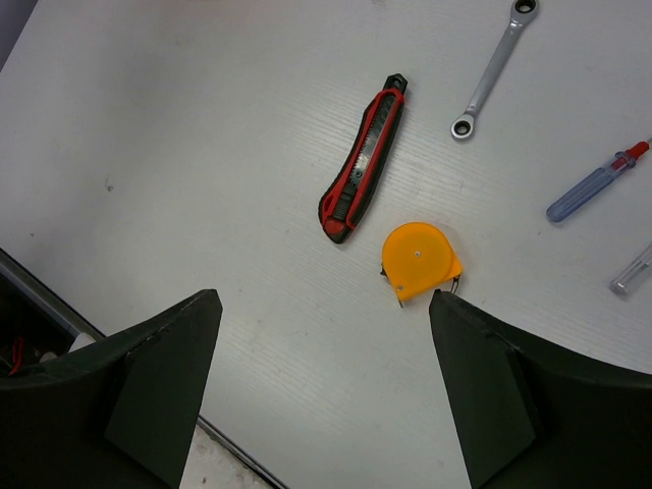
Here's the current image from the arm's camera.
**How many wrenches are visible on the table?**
There is one wrench on the table.

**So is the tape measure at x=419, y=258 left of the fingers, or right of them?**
right

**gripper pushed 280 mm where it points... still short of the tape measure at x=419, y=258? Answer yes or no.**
no

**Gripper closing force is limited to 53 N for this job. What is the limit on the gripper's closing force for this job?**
The closing force is limited to 53 N.

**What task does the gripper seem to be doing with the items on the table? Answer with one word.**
Grasping

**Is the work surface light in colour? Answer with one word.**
Yes

